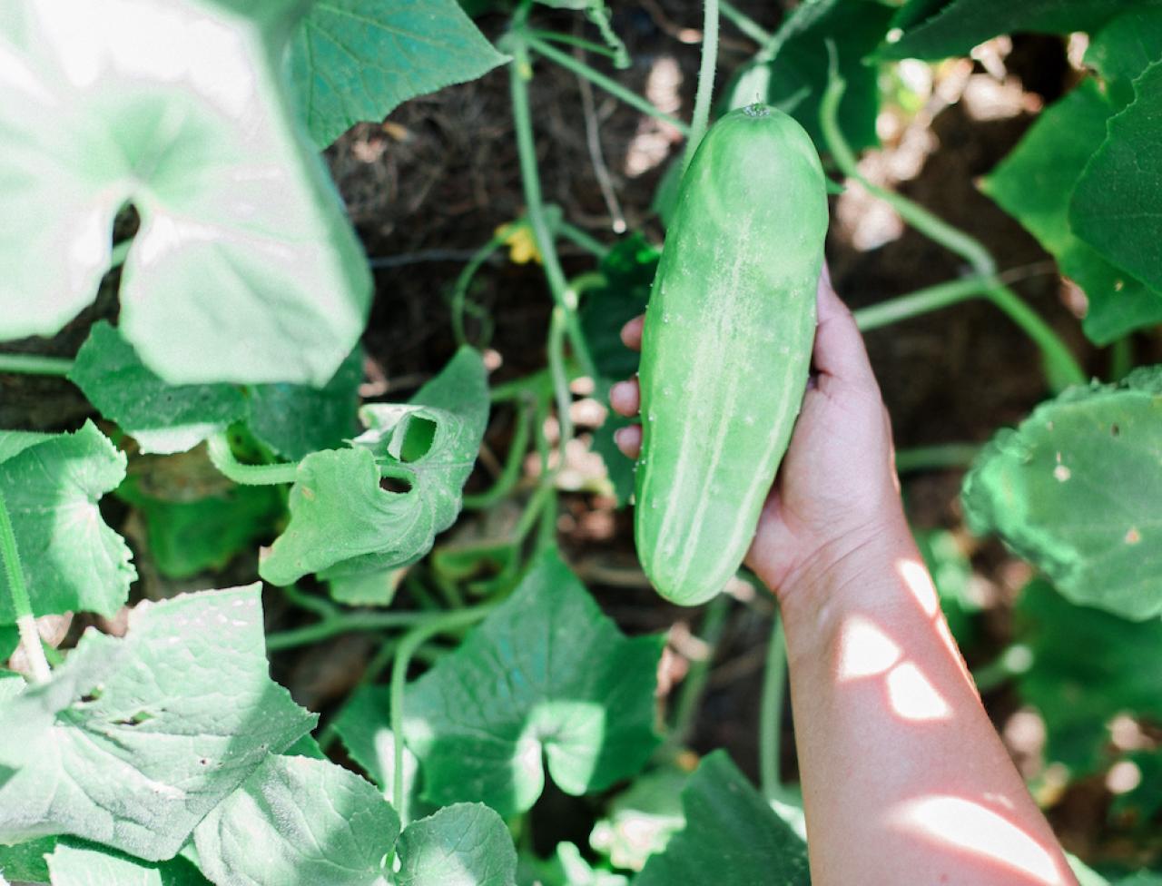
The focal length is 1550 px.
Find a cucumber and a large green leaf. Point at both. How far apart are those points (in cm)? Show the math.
Cucumber: pixel (725, 346), depth ≈ 61.4 cm
Large green leaf: pixel (212, 401), depth ≈ 65.6 cm
Gap across the image ≈ 21.4 cm
Depth gap = 65.6 - 61.4 = 4.2 cm
Straight-line distance = √(gap across the image² + depth gap²) = √(21.4² + 4.2²) = 21.8 cm
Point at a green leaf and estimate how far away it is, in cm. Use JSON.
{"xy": [535, 700], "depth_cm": 71.4}
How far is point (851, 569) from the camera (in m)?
0.678
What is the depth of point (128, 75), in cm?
54.9
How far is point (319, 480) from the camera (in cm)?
59.5
